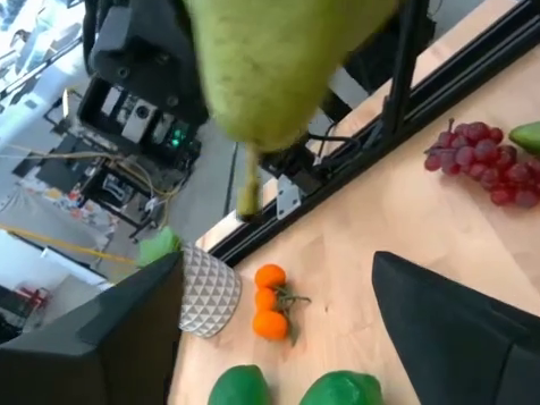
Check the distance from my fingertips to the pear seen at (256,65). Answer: about 0.057m
